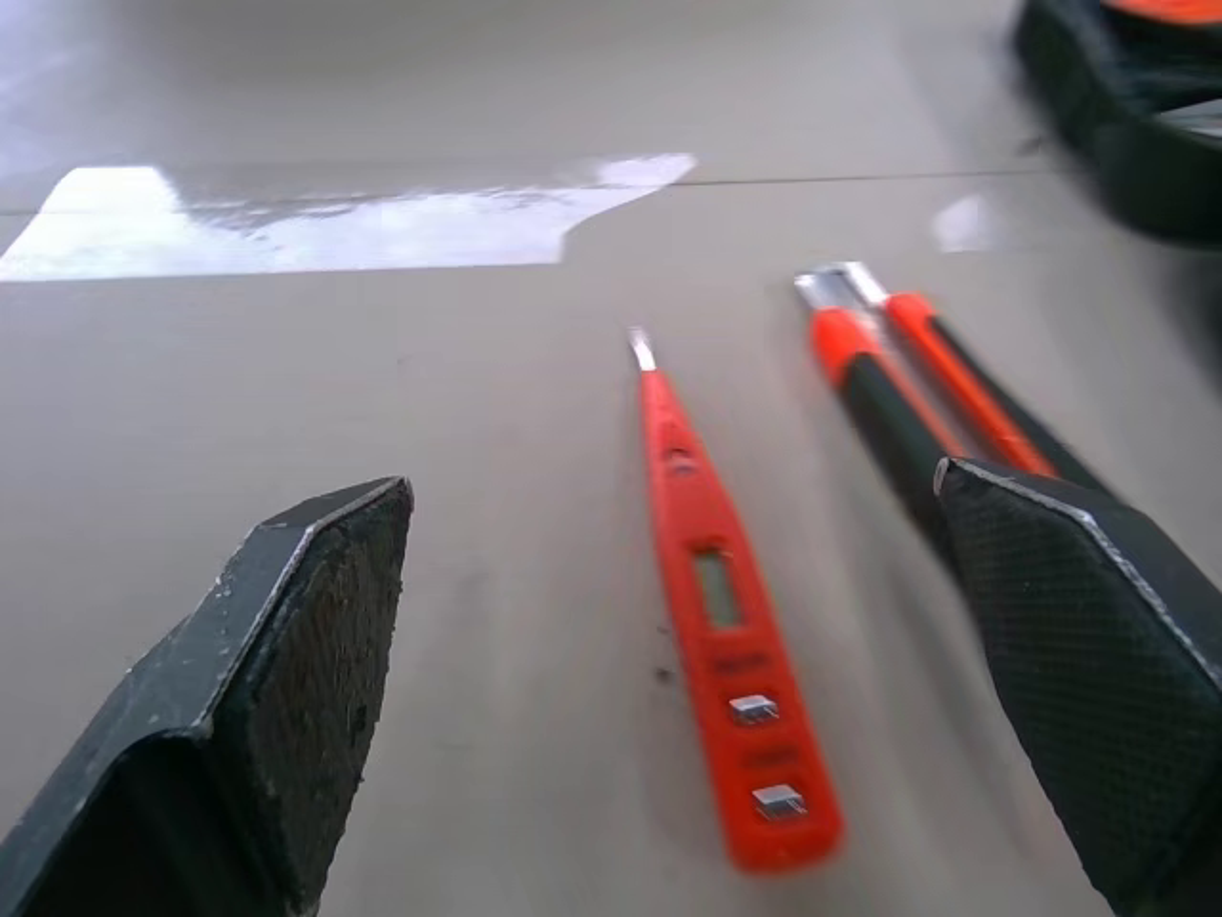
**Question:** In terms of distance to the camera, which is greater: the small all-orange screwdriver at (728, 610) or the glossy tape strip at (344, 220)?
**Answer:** The glossy tape strip is farther.

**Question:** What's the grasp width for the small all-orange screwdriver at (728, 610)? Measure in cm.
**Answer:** Maybe 1.6 cm.

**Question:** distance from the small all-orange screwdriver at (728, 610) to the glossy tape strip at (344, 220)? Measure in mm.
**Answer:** Estimated: 157 mm.

